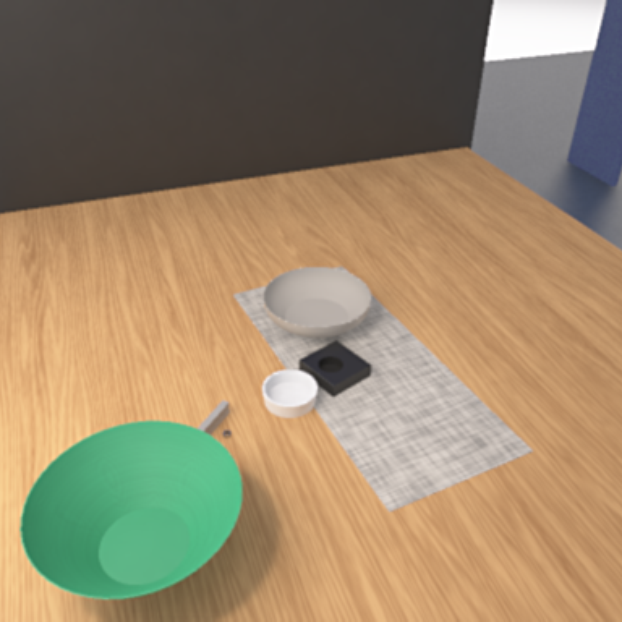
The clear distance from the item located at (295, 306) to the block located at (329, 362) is 0.9 centimetres.
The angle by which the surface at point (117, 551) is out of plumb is 90°.
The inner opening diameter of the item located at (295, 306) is 16.1 centimetres.
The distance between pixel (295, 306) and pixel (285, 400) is 21.7 centimetres.
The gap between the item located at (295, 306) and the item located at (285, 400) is 7.4 centimetres.
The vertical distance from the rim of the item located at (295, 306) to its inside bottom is 4.0 centimetres.
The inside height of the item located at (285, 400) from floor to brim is 1.8 centimetres.
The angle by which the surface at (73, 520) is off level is 50°.
